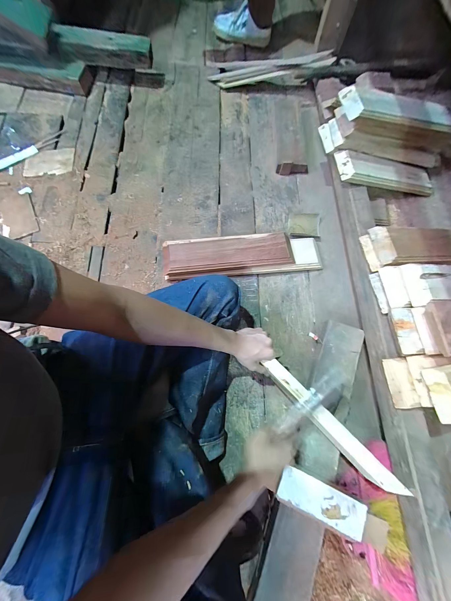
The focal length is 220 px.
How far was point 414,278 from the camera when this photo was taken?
20.43 inches

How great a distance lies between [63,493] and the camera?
324 millimetres

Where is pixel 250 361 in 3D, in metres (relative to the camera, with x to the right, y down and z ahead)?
(0.056, 0.135, 0.486)

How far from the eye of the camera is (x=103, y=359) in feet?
1.34

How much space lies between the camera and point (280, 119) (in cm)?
80.1

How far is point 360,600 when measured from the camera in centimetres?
45.0

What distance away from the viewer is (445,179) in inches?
30.11

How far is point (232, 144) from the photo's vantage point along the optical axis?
842 mm

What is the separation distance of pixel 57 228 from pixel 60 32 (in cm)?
86.6

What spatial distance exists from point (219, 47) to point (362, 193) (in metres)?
1.05

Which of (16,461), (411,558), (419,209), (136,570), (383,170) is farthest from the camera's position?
(419,209)

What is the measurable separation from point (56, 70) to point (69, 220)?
685mm

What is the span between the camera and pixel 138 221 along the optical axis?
2.364 feet

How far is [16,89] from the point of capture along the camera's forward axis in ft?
2.77

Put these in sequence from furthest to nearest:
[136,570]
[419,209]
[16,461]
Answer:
[419,209], [136,570], [16,461]

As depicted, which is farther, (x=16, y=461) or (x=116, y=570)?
(x=116, y=570)

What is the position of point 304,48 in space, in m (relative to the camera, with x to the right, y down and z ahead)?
(0.338, -1.084, 0.939)

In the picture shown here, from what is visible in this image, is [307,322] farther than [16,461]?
Yes

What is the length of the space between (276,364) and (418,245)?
0.49 meters

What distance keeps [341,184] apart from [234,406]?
0.74 meters

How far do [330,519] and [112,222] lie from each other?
0.94 m

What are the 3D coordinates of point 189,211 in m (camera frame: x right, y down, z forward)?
(-0.121, -0.301, 0.737)
